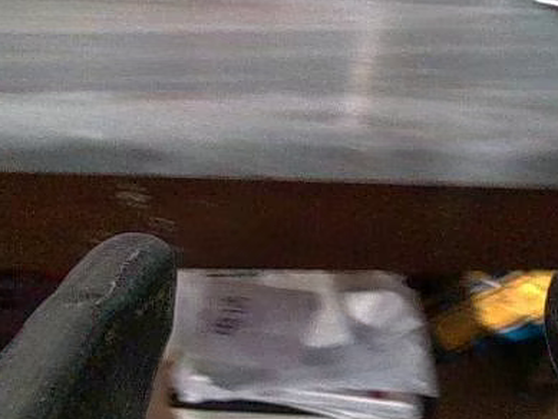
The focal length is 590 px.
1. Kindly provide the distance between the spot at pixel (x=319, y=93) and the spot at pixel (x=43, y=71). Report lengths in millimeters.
Roughly 106 mm.
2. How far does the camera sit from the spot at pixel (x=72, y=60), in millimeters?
Roughly 241 mm.
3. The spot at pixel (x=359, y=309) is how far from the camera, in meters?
Roughly 0.737 m.
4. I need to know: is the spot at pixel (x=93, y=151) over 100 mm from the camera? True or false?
True.
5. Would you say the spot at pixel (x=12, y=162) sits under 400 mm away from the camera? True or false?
True.
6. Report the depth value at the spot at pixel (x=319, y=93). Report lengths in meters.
Roughly 0.232 m.
